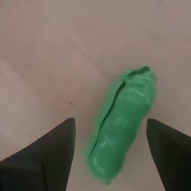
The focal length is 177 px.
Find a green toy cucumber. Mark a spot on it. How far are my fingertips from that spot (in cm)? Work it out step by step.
Where the fingertips would meet: pixel (115, 126), depth ≈ 10.9 cm
Green toy cucumber: pixel (121, 125), depth ≈ 12.1 cm
Forward = object depth - fingertip depth = 12.1 - 10.9 = 1.2 cm
Right of the fingertips ≈ 0.5 cm
Down from the fingertips ≈ 0.1 cm
Straight-line distance = √(forward² + right² + down²) = √(1.2² + 0.5² + 0.1²) = 1.3 cm
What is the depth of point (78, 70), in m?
0.151
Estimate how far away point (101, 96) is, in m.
0.150
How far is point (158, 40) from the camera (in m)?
0.146
